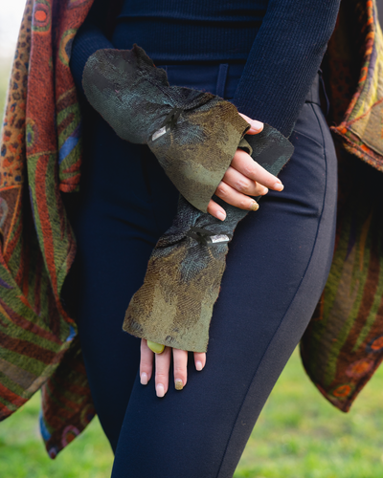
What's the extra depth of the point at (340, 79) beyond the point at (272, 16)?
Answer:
9.0 inches
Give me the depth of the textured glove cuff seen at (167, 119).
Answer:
31.2 inches
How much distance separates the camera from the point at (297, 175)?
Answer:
33.2 inches
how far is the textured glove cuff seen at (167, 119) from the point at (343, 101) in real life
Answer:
14.4 inches
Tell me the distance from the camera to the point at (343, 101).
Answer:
40.2 inches
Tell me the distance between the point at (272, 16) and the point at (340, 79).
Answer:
10.5 inches
